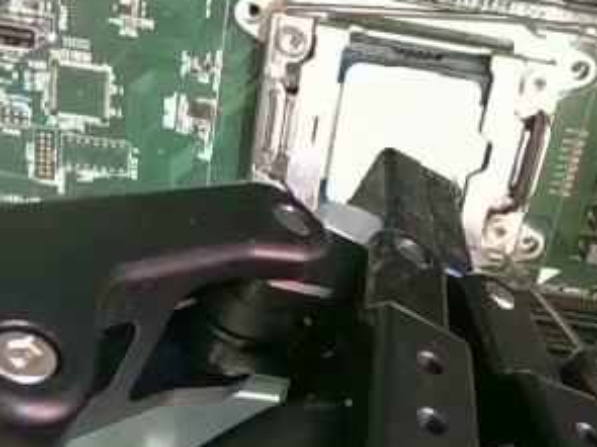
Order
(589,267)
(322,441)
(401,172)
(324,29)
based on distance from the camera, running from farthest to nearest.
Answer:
(589,267) → (324,29) → (401,172) → (322,441)

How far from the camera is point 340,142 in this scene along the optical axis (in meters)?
0.232

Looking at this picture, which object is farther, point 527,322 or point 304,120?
point 304,120

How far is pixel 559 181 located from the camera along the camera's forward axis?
24.2 cm

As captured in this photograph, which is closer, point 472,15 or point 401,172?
point 401,172

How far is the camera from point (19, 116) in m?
0.240

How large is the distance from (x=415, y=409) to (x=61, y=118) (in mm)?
182

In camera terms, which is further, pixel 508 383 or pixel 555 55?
pixel 555 55

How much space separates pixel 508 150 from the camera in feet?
0.759

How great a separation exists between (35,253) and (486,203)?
0.174 metres

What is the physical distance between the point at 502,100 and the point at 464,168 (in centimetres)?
2.3

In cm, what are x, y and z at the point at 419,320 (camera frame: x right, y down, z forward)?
(1.6, 1.3, 10.4)

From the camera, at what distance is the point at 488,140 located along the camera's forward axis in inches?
9.09

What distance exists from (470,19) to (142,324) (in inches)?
6.19

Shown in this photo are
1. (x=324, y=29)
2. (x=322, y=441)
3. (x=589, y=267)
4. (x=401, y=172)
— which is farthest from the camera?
(x=589, y=267)

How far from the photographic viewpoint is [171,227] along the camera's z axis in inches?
4.02

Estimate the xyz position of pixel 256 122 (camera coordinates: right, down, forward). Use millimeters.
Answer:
(-12, -29, 234)

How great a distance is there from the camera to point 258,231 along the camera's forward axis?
0.110 meters

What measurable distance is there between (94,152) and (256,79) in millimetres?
54

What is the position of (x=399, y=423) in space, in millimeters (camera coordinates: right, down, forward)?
(11, 21, 82)

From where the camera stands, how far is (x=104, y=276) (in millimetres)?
88

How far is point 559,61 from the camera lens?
22.6 cm

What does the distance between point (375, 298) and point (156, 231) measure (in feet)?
0.101
